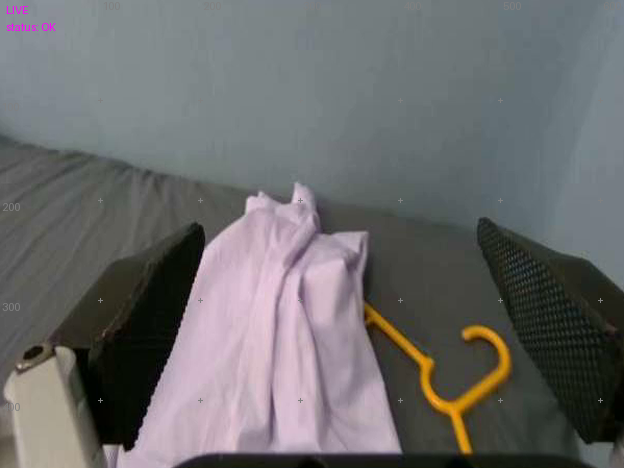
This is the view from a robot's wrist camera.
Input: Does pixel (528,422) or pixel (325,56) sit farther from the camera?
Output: Pixel (325,56).
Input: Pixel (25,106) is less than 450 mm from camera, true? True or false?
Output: False.
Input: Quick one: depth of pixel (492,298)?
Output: 488 mm.
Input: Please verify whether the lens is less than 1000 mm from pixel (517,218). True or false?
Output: True.
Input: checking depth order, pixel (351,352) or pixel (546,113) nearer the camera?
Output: Pixel (351,352).
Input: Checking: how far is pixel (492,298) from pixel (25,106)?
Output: 1319 mm.
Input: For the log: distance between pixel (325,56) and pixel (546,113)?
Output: 347 mm.
